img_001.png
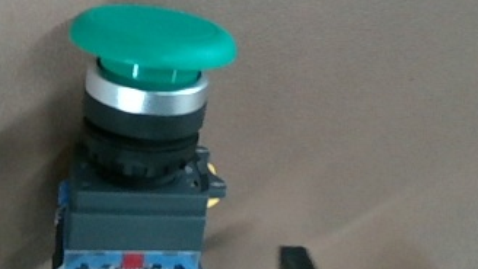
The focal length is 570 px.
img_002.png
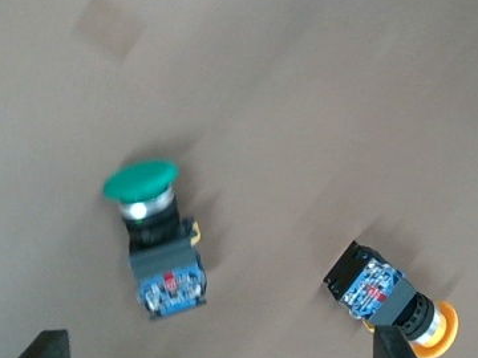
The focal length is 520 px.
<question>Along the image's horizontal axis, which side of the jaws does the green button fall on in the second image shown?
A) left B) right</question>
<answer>A)</answer>
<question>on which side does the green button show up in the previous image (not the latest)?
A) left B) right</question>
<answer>A)</answer>
